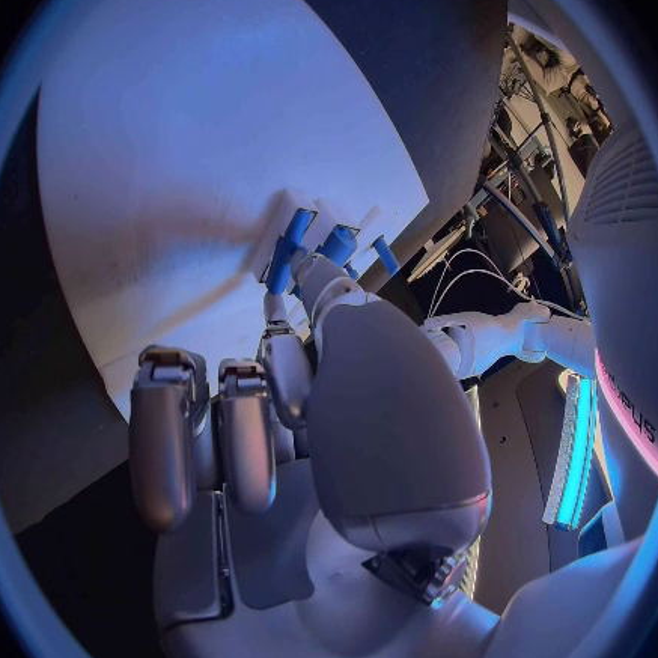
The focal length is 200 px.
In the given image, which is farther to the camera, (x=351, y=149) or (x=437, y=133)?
(x=437, y=133)

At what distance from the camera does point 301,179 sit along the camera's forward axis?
10.8 centimetres

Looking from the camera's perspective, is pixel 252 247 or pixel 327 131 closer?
pixel 327 131

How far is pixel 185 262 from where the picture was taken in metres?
0.092

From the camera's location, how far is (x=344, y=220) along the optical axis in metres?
0.143

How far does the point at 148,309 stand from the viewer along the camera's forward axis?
0.091m

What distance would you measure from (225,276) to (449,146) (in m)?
0.271

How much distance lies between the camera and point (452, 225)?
1.272 meters

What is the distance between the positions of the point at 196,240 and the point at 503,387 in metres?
3.133

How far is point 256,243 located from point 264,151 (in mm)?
54

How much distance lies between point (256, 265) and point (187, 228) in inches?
2.34

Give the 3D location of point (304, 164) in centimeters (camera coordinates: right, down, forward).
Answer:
(-1.3, -7.4, 10.0)

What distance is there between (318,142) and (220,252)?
0.075 m

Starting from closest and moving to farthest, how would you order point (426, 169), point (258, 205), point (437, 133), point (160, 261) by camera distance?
point (160, 261)
point (258, 205)
point (437, 133)
point (426, 169)

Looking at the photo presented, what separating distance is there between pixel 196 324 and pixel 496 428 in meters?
2.751

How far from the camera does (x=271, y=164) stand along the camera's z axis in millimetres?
87

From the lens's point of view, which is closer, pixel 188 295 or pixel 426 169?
pixel 188 295

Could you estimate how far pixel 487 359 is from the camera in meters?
0.361

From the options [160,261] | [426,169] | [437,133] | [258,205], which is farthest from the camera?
[426,169]

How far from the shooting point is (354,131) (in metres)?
0.100

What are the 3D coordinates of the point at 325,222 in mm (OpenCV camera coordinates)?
(-2, -58, 130)

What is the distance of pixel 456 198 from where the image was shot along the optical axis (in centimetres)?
40.9

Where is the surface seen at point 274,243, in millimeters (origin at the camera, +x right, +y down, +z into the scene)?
(-34, -44, 122)
